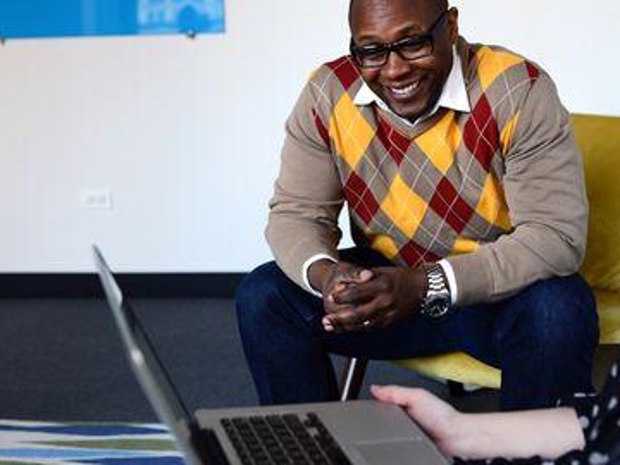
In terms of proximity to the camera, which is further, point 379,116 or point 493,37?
point 493,37

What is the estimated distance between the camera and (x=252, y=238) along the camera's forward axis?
389cm

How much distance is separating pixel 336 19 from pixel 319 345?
1921 millimetres

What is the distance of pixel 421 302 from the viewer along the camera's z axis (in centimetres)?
184

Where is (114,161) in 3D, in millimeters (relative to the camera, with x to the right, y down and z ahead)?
(-719, -264, 3910)

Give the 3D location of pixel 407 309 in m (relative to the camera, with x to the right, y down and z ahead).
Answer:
(0.17, 0.13, 1.82)

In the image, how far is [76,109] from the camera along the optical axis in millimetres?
3890

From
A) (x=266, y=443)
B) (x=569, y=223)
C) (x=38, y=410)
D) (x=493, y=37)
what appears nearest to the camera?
(x=266, y=443)

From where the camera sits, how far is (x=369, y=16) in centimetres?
193

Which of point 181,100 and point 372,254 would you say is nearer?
point 372,254

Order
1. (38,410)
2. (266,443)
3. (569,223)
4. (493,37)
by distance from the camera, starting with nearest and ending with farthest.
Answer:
(266,443) < (569,223) < (38,410) < (493,37)

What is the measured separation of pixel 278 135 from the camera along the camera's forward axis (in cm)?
379

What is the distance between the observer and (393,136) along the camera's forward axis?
203 cm

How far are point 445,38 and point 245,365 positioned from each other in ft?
4.97

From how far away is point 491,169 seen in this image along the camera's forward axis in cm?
199

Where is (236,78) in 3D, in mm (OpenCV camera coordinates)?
(-262, -554, 3770)

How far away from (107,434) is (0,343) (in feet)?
3.33

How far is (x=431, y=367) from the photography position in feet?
6.57

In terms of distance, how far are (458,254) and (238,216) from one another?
6.35ft

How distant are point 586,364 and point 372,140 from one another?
598 millimetres

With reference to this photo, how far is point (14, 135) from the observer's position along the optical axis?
3.95 m

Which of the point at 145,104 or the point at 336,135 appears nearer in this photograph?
the point at 336,135

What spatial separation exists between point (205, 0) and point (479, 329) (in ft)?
7.14
